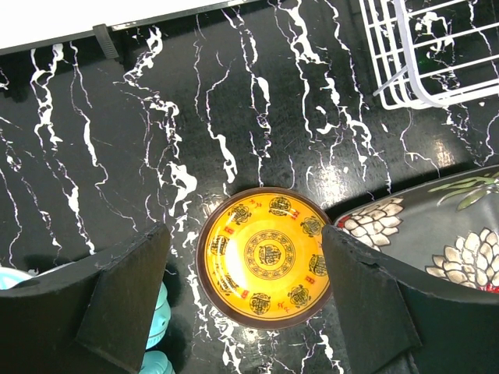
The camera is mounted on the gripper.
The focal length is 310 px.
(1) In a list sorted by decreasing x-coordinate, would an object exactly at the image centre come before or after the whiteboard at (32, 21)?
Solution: before
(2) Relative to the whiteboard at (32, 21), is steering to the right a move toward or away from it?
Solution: away from
